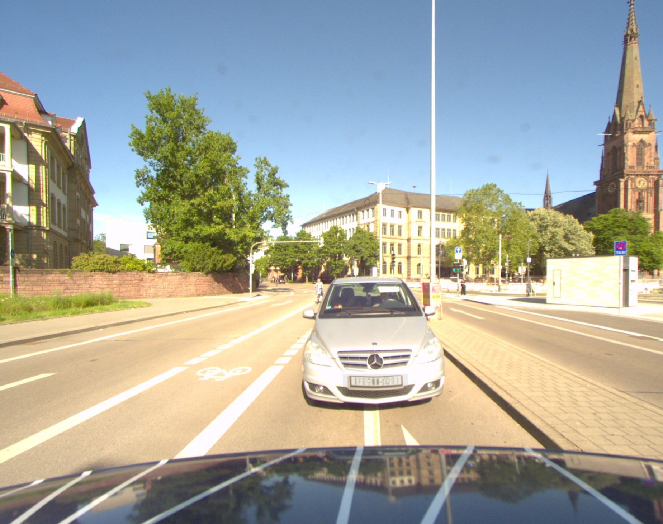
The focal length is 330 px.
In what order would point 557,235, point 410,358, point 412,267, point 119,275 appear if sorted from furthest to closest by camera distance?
point 412,267, point 557,235, point 119,275, point 410,358

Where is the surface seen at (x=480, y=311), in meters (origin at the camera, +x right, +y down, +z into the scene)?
(7.72, 2.54, 16.00)

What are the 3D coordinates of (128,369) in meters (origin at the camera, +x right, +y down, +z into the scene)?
(-4.05, 2.19, 6.89)

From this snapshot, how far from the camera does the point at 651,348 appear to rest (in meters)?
7.22

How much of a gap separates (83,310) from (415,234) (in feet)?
231

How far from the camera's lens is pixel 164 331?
39.5 feet

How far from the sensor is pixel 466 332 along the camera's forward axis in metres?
8.73

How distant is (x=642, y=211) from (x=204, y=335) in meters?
99.8

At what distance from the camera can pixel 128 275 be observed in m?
26.4

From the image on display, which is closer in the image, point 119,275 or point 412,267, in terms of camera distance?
point 119,275

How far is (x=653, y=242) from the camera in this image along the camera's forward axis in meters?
69.0

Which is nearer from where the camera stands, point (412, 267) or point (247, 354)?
point (247, 354)

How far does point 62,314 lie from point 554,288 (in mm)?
25130

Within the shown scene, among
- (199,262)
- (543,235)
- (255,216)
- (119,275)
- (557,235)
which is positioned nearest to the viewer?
(119,275)

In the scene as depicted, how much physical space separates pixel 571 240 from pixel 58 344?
74.0 metres

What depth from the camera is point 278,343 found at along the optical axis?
8.89 meters

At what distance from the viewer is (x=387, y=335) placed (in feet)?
13.2

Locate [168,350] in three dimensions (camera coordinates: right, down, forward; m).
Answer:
(-4.10, 2.27, 8.64)

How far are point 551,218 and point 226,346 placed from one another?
234ft

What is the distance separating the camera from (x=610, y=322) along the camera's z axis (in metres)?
11.4

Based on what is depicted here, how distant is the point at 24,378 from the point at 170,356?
7.82 feet

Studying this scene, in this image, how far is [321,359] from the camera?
12.2 ft
